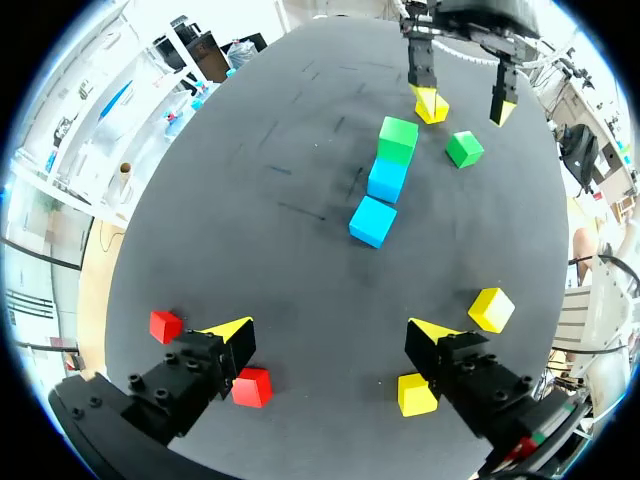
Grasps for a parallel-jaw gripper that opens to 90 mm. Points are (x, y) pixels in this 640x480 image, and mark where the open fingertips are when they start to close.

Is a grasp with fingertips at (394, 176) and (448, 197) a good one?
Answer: No

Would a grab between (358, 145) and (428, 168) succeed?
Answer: Yes

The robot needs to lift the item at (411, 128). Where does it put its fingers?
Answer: [[364, 154], [419, 170]]

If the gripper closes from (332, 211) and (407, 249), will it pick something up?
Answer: Yes

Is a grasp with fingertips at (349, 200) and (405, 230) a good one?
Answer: Yes

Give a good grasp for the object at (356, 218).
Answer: [[346, 214], [397, 240]]

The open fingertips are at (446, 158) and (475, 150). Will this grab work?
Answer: Yes

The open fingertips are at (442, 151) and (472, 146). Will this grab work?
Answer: Yes

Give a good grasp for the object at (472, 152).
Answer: [[446, 134], [473, 176]]

